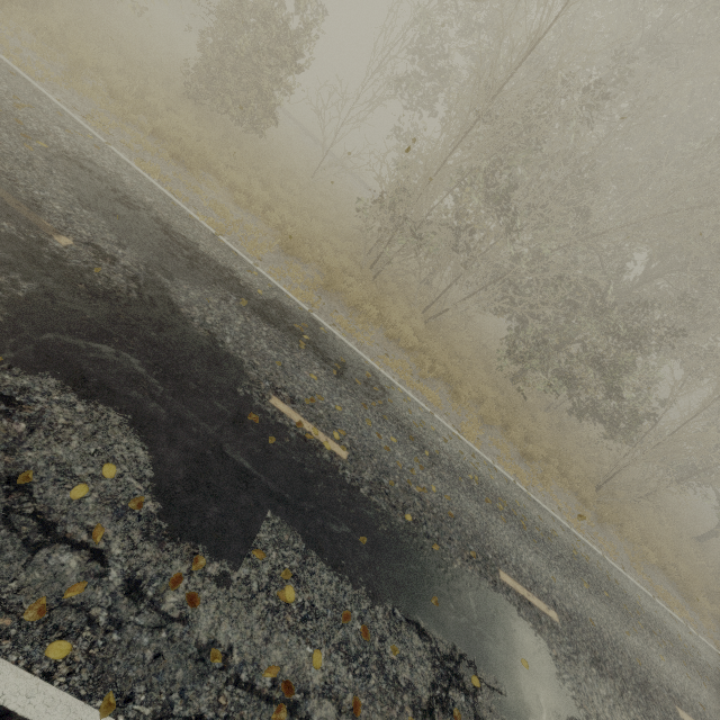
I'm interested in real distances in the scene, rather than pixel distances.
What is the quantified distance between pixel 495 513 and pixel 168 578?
21.6 ft

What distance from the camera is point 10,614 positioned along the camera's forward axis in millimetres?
2486

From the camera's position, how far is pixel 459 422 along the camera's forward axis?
34.5ft

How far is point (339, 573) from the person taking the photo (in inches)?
168

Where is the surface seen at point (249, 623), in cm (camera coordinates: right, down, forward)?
(-103, 245, 335)

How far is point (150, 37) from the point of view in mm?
17141

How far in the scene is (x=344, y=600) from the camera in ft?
13.4

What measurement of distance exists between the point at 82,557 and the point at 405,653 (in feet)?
11.5

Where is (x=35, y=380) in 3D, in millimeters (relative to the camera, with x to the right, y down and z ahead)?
(-3185, 204, 3533)

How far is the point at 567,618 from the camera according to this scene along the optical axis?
673 cm

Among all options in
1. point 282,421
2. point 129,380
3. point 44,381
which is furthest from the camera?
point 282,421

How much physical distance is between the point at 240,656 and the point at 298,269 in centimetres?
873

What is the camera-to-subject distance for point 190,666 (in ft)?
9.52

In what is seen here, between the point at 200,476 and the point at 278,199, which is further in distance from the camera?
the point at 278,199

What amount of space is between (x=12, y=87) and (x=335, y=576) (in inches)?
404

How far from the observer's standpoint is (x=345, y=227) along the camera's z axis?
16.8 m

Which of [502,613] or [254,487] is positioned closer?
[254,487]

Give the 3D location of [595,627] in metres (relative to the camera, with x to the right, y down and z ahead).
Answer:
(4.70, 5.33, 7.18)

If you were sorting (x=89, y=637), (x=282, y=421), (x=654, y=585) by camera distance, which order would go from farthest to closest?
(x=654, y=585)
(x=282, y=421)
(x=89, y=637)

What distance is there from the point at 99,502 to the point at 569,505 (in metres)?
13.1

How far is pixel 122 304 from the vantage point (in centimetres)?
485

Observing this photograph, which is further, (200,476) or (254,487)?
(254,487)

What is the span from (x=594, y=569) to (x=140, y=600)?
10463mm
